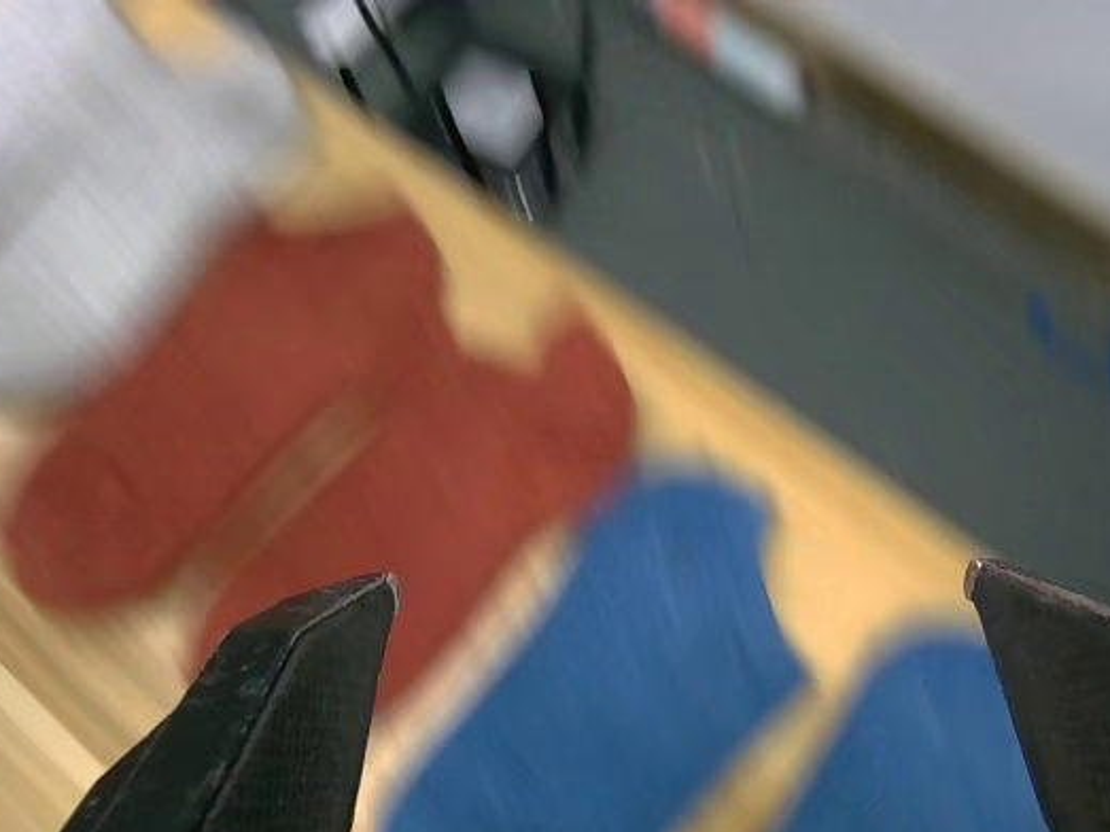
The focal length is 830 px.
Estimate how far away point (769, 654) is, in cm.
28.9
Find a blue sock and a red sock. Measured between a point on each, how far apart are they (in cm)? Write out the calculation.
Blue sock: at (658, 663), depth ≈ 28.9 cm
Red sock: at (482, 455), depth ≈ 31.5 cm
Offset in the image plane ≈ 9.8 cm
Depth offset = 31.5 − 28.9 = 2.6 cm
Total distance = √(offset in the image plane² + depth offset²) = √(9.8² + 2.6²) = 10.1 cm
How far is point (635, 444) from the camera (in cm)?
31.5
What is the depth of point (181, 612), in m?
0.294
